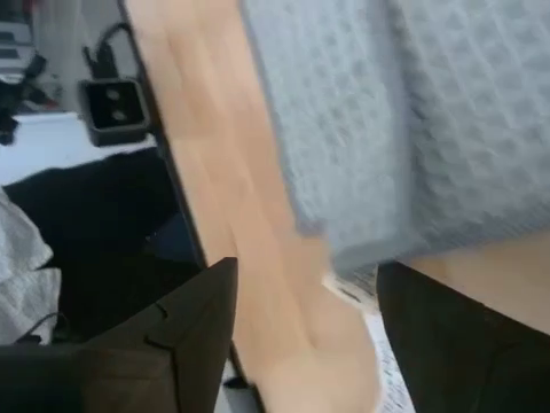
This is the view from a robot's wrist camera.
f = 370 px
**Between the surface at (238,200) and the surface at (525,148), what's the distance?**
Around 157 mm.

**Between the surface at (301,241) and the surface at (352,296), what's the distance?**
Around 37 mm.

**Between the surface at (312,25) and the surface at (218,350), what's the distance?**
Around 119 mm.

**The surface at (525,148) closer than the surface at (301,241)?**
yes

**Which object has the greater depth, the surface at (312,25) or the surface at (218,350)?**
The surface at (312,25) sits farther back.

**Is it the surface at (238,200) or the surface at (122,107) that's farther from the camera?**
Probably the surface at (122,107).

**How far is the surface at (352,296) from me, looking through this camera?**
Its depth is about 158 mm.

